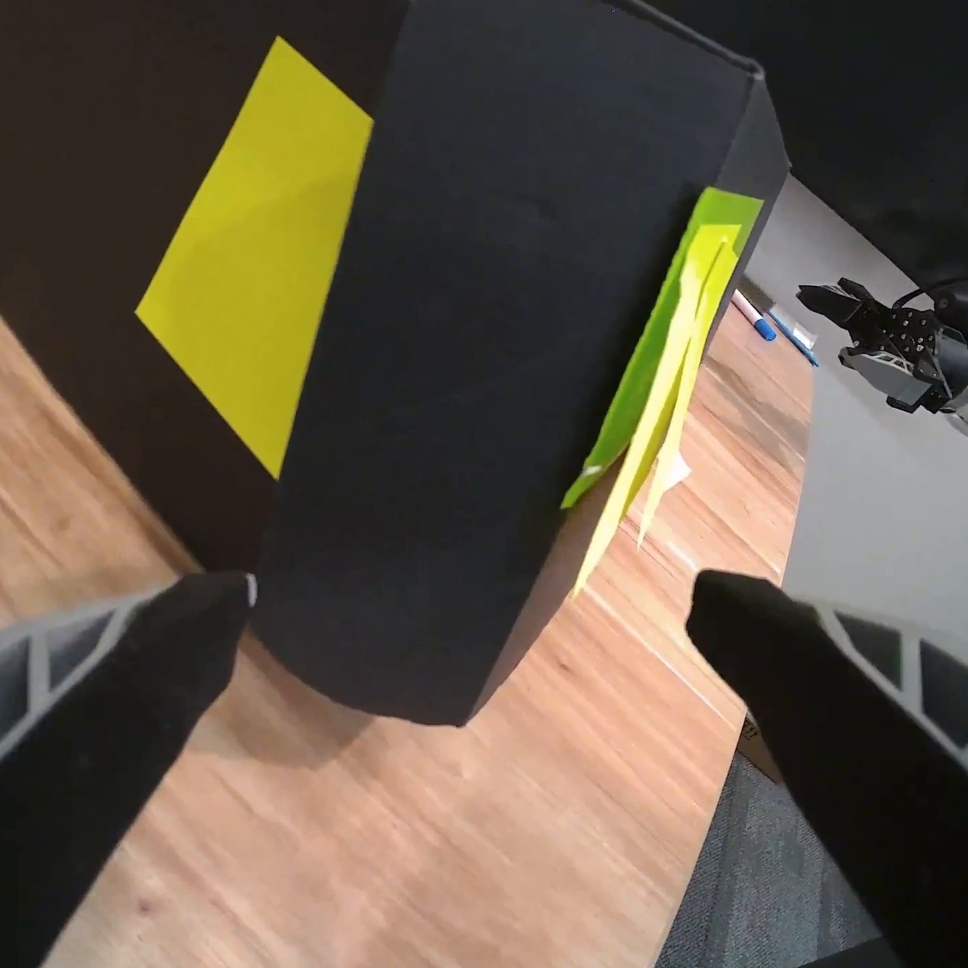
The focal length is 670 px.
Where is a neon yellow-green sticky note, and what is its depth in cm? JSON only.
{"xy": [240, 286], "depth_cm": 14.5}
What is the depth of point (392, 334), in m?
0.101
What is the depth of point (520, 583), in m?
0.136
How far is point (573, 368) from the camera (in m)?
0.112
